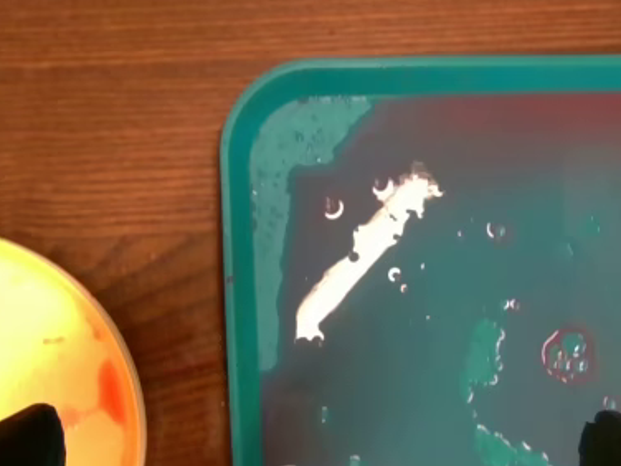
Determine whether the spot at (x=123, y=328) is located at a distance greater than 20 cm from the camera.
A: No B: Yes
B
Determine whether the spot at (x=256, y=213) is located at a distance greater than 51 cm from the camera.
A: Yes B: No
B
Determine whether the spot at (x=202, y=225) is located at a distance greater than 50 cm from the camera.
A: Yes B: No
B
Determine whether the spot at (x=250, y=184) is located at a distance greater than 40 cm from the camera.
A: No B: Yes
A
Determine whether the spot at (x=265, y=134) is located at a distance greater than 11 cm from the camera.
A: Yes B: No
A
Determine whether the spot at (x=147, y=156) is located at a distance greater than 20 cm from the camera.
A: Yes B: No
A
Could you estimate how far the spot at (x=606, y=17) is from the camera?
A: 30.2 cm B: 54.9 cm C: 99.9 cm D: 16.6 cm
A
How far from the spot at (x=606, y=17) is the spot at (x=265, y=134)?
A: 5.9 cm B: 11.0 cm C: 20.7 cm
C
